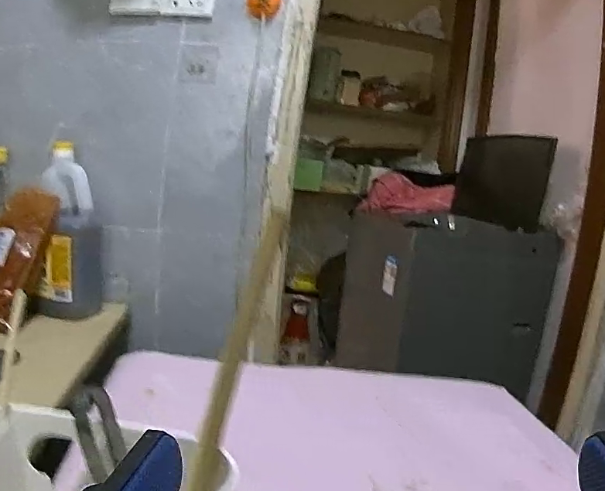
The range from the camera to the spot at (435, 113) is 81.3 inches.
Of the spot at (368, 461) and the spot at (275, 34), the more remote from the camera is the spot at (275, 34).
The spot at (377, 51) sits 80.8 inches from the camera.
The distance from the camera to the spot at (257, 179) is 29.4 inches.
